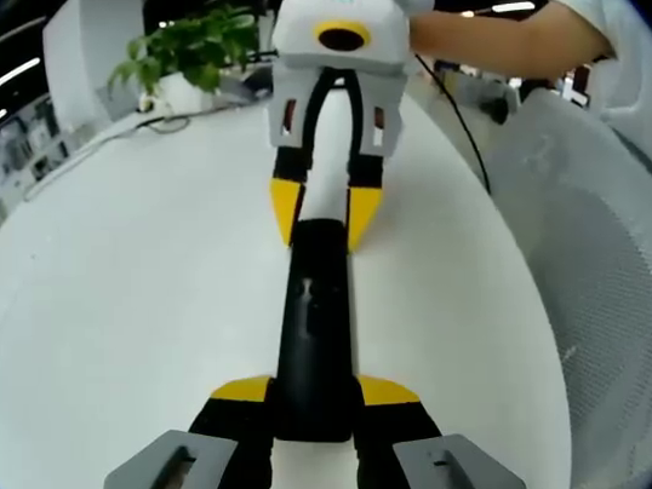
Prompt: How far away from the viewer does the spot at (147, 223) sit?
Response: approx. 223 mm

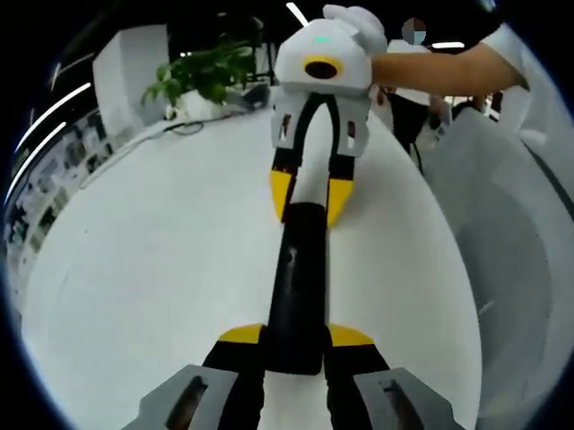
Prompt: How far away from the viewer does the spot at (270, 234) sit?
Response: approx. 186 mm

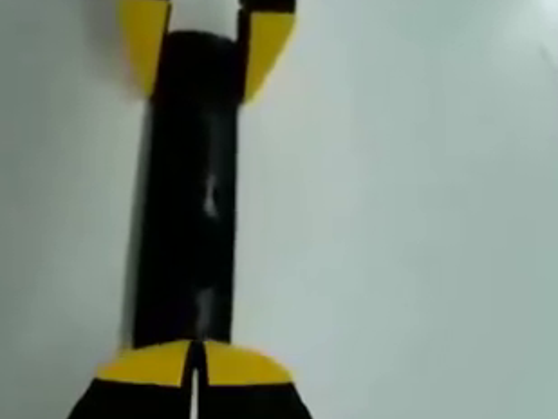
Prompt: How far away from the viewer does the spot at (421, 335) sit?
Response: approx. 192 mm

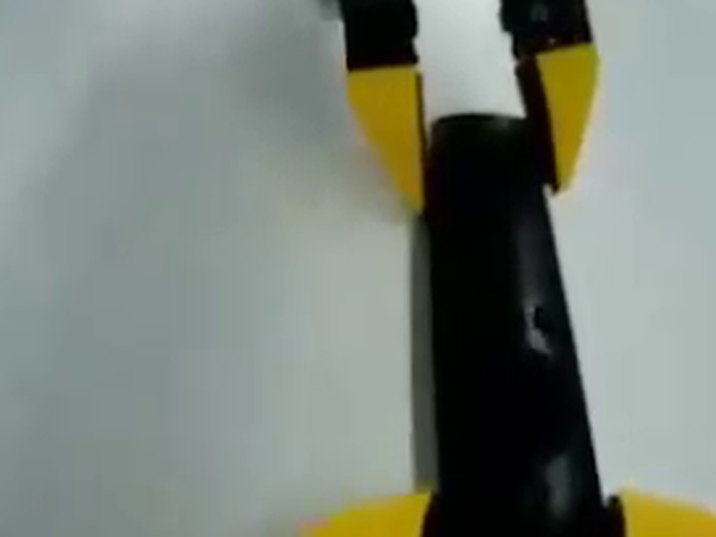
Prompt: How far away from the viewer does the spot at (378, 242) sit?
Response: approx. 178 mm

